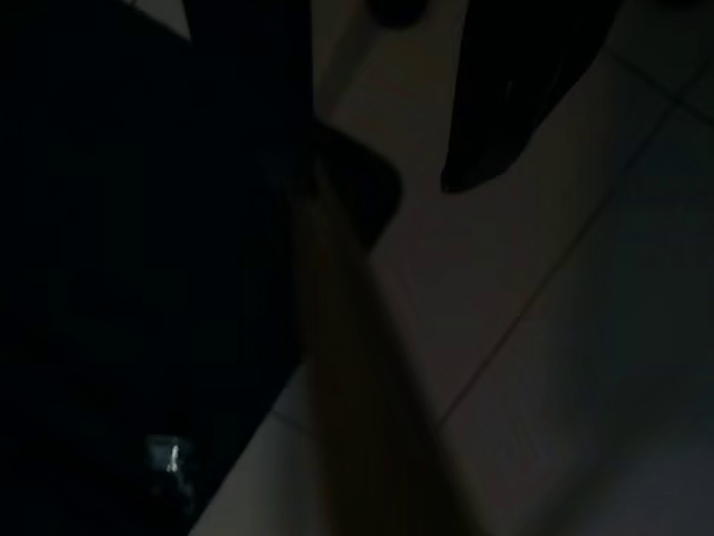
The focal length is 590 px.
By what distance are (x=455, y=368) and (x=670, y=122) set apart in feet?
1.294

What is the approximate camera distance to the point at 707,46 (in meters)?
0.673

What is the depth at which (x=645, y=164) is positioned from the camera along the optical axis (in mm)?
709

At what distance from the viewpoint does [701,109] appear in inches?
27.27

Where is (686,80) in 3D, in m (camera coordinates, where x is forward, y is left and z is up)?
(0.683, -0.382, 0.218)

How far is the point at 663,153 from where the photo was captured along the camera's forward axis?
0.705 metres

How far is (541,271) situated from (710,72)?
296 mm

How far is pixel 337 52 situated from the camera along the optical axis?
685 millimetres

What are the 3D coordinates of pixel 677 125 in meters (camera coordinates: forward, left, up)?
(0.696, -0.377, 0.167)

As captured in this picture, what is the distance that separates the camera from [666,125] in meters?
0.696

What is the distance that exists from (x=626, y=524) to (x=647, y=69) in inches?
24.67

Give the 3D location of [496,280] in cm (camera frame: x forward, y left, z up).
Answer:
(74.6, -17.6, -1.6)

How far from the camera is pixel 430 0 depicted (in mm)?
670

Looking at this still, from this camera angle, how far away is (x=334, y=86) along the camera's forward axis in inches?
27.25

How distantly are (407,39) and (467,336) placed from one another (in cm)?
37.6

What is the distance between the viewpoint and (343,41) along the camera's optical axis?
683 millimetres

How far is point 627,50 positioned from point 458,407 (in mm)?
483

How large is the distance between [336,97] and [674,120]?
399 mm
